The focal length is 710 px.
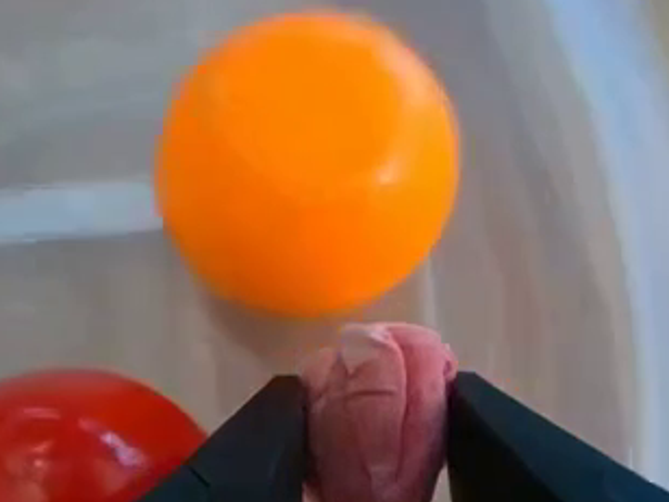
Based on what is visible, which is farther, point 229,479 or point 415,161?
point 415,161

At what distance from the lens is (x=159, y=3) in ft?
0.622

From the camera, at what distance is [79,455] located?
9.7 centimetres

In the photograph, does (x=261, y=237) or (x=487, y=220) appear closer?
(x=261, y=237)

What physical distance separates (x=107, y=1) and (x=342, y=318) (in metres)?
0.108

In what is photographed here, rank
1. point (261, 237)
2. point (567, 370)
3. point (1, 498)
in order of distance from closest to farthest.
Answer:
point (1, 498) < point (261, 237) < point (567, 370)

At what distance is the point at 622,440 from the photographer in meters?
0.147

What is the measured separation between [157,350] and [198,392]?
0.51 inches

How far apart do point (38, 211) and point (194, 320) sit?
46mm

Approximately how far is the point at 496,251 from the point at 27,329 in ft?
0.347

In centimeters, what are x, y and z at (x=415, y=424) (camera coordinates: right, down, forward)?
(1.1, 2.3, 9.3)

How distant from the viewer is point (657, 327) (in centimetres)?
15.8

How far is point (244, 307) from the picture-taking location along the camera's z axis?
15.5 cm

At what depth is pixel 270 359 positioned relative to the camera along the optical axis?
0.150 metres

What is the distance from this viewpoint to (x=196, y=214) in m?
0.121

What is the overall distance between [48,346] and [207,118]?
66 mm

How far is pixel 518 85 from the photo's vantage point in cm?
18.3

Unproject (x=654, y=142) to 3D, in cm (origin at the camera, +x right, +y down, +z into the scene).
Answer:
(7.9, -2.7, 17.8)

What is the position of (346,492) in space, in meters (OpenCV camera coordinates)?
(0.002, 0.032, 0.093)

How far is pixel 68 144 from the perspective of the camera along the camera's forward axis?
170 millimetres

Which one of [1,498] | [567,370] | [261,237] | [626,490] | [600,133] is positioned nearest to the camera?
[626,490]

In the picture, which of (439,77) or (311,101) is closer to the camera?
(311,101)
